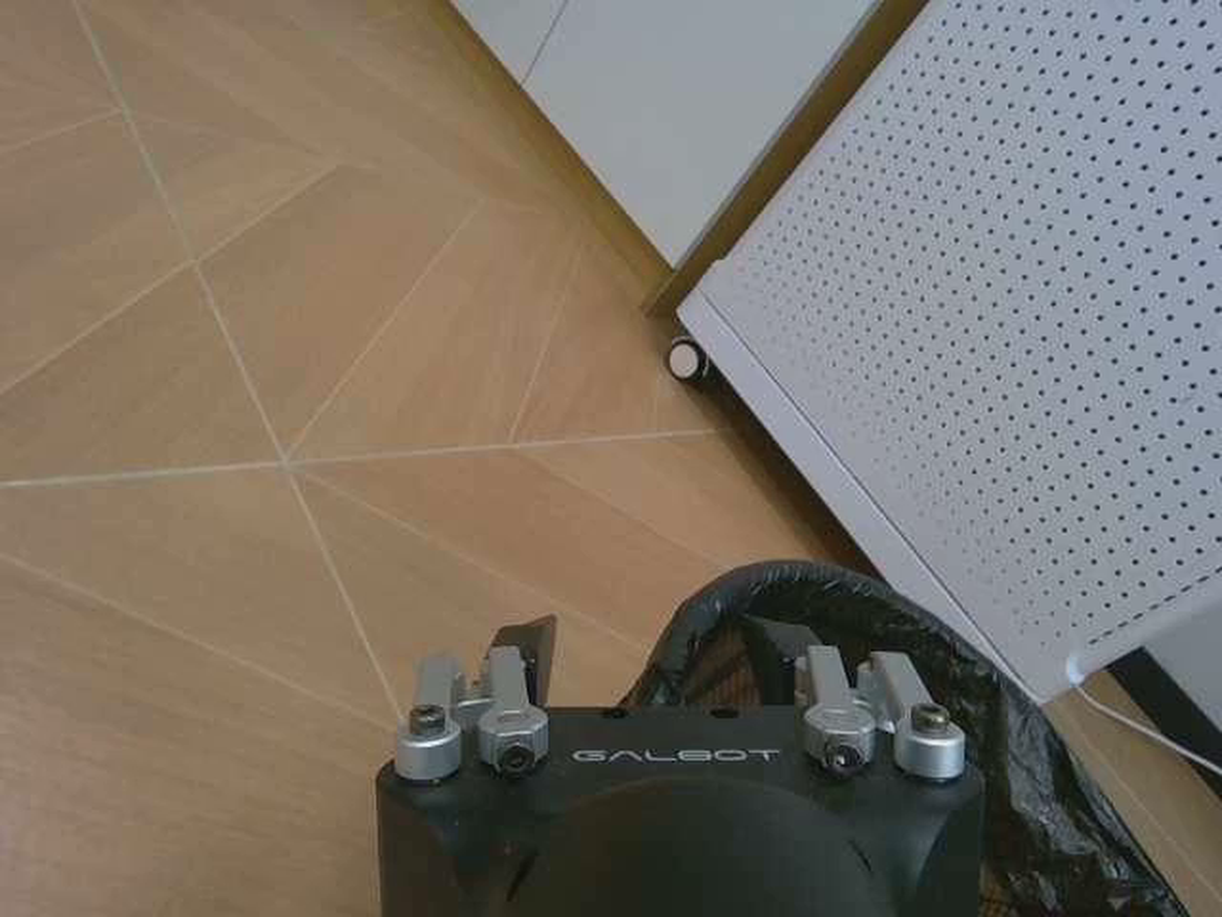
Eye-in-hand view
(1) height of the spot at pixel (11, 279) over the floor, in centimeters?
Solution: 0.0
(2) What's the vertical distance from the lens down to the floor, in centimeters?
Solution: 40.0
